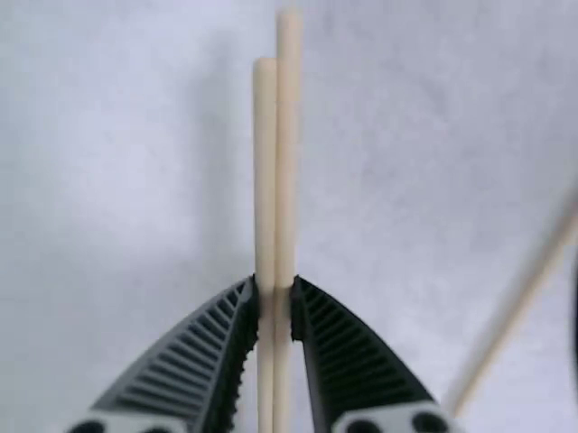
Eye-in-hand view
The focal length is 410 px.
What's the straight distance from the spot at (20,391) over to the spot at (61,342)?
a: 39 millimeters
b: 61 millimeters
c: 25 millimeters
a
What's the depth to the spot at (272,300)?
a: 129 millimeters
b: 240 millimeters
a
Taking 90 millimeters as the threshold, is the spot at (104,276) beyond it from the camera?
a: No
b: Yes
b
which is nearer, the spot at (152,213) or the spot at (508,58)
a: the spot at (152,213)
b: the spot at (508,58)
b
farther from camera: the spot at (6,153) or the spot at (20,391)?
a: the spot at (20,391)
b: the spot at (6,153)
a
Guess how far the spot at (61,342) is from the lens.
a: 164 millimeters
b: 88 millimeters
a
